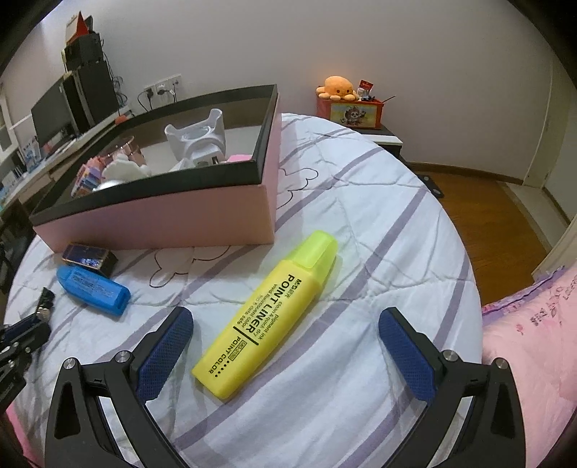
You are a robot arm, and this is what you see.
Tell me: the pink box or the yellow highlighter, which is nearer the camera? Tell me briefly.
Pretty sure it's the yellow highlighter.
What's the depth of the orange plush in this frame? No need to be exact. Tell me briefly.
Roughly 84 cm.
